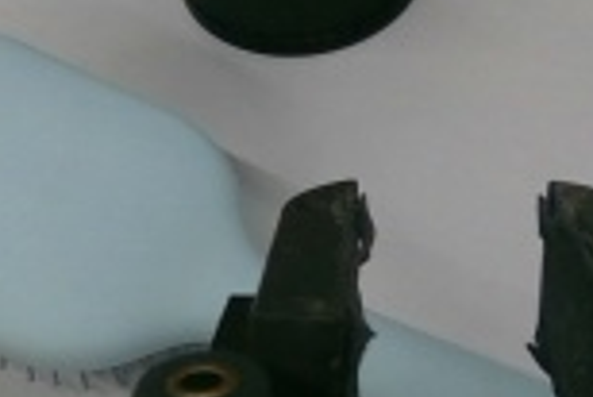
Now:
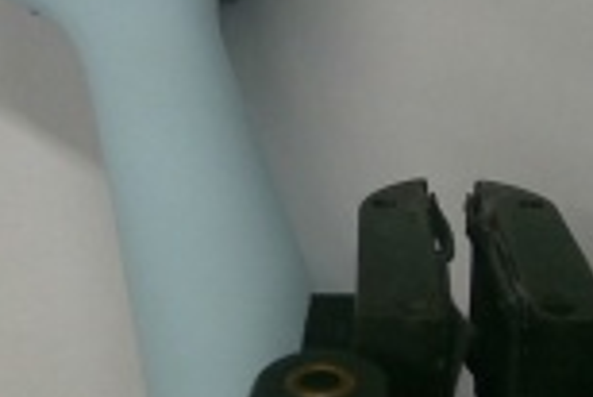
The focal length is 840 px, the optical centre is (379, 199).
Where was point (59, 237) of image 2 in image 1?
out of view
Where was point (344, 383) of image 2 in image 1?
on the gripper
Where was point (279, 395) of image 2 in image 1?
on the gripper
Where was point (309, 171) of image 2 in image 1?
out of view
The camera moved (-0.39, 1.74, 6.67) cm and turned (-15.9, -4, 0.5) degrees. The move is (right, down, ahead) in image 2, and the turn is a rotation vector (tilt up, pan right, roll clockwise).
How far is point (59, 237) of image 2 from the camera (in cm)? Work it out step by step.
Same point in image 1: out of view, so can't triangulate
Estimated depth ≈ 14.1 cm
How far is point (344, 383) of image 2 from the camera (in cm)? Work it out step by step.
Same point in image 1: it moves with the camera, so can't triangulate
Estimated depth ≈ 7.0 cm
